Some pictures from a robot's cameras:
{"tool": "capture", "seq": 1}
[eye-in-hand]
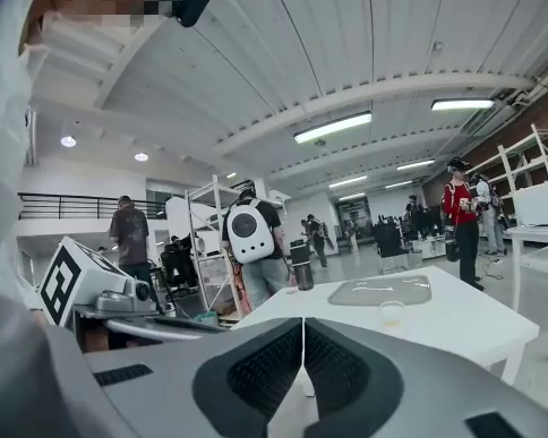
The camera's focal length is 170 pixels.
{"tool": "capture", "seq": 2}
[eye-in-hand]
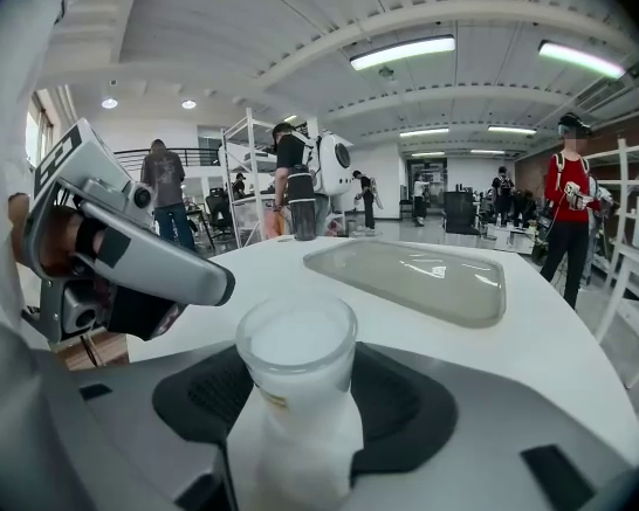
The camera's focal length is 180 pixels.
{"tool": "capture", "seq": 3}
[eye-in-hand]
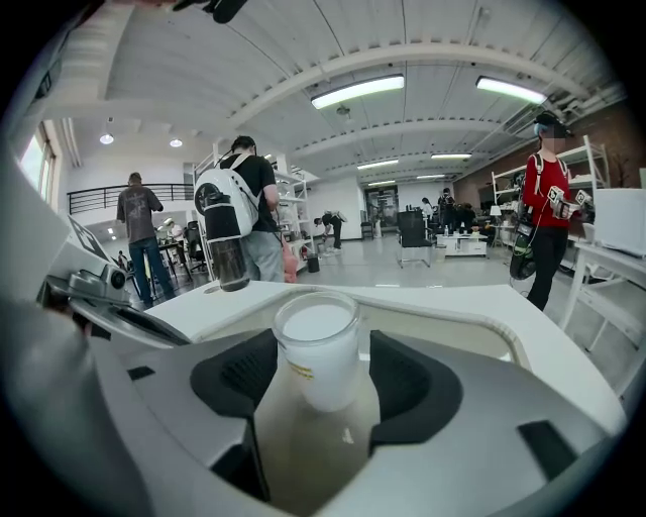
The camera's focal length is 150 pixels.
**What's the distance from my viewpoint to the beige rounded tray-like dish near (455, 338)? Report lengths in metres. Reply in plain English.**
Roughly 0.13 metres from the viewpoint.

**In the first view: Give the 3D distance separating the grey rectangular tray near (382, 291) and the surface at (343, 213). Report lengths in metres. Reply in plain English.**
Approximately 5.23 metres.

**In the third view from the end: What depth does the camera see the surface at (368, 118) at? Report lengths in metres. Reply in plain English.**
I'd estimate 2.10 metres.

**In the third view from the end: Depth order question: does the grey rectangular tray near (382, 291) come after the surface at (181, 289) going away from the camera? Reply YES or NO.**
NO.

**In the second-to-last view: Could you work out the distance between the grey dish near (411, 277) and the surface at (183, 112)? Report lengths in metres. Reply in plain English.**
It's about 9.00 metres.

